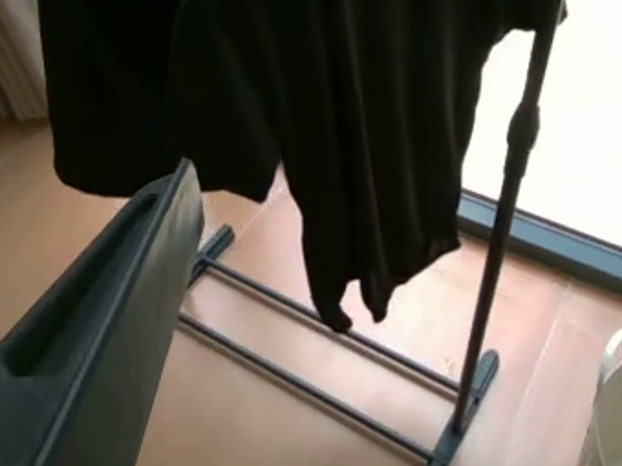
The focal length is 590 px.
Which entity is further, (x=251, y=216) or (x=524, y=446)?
(x=251, y=216)

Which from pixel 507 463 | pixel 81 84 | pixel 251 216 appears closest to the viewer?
pixel 81 84

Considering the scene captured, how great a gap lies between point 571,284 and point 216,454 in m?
0.882

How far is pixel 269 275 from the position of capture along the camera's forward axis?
144.4 centimetres

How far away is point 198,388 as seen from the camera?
1.287m

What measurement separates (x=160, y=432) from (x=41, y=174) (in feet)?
2.873

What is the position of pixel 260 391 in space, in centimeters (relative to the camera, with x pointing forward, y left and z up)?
(126.7, 10.3, -33.4)

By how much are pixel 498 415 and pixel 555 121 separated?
71.4 centimetres

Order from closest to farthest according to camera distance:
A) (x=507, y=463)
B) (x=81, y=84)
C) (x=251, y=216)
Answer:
(x=81, y=84)
(x=507, y=463)
(x=251, y=216)

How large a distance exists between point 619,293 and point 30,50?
161.8cm

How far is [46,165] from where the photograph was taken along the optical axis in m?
1.752

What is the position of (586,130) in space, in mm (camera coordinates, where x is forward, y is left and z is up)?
(1364, -662, 246)

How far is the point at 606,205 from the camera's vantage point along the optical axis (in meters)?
1.397

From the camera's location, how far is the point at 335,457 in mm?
1165

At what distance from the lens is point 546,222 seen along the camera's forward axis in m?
1.459

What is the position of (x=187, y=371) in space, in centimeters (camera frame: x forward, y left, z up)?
(131.5, 26.3, -30.0)

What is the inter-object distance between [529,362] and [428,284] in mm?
281

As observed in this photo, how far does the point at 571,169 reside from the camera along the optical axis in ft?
4.689

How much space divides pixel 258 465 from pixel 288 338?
0.275m

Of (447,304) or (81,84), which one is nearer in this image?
(81,84)

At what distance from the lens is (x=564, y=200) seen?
145.2cm

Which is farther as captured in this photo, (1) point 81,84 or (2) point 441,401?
(2) point 441,401

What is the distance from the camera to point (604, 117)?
1.307m
